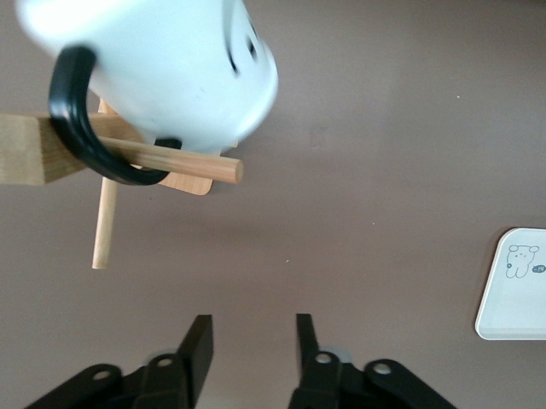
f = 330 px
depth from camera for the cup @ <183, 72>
Measured from the camera, the cup @ <183, 72> is 5.3 inches away.

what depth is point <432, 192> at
The camera is separated from point <432, 192> by 20.3 inches.

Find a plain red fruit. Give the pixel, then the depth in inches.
I don't see a plain red fruit.

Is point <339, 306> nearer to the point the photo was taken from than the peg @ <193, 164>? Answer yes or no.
No.

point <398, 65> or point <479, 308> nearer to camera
Depth-wise, of point <398, 65> and point <479, 308>, the nearer is point <398, 65>.

